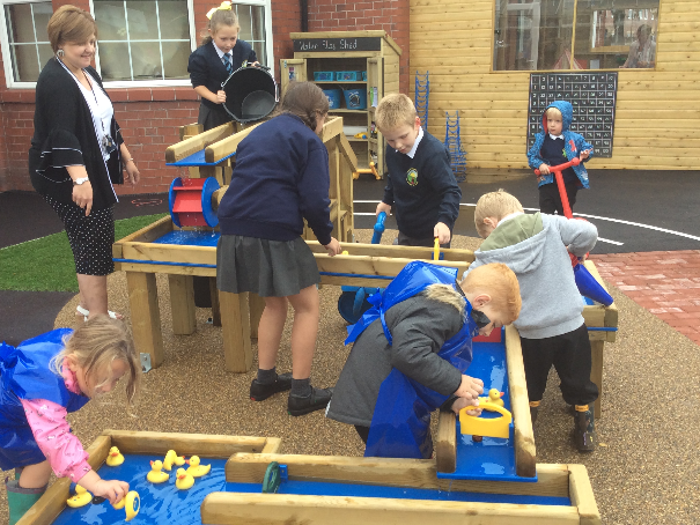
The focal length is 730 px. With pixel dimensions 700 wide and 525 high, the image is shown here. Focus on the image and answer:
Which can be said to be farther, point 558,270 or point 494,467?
point 558,270

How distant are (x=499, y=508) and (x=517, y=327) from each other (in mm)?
1306

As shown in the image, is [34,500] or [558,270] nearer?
[34,500]

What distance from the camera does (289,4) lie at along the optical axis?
11673 mm

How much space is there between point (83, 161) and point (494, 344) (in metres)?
2.54

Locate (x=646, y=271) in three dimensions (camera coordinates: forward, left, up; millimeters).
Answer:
(6482, -2613, -77)

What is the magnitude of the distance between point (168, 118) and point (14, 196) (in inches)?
97.3

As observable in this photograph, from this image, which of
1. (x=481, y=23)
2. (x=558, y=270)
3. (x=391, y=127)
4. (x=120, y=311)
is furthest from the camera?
(x=481, y=23)

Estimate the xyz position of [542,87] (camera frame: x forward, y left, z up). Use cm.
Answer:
(1201, -315, 288)

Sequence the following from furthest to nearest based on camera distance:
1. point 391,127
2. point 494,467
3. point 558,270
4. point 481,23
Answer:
point 481,23, point 391,127, point 558,270, point 494,467

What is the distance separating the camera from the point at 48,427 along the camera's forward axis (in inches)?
94.1

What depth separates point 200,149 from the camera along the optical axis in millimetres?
4923

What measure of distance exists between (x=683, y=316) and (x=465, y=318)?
3481mm

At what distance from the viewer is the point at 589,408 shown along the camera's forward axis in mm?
3546

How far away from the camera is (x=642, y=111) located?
1177cm

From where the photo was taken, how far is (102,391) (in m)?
2.48

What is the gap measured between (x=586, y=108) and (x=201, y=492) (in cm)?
1070

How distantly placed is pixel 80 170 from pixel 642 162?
10.2 m

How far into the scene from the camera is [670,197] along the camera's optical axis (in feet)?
32.5

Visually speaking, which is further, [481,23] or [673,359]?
[481,23]

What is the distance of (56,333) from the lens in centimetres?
258

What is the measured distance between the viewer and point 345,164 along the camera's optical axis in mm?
6763

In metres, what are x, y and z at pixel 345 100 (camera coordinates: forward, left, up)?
(11.78, 0.08, 2.64)
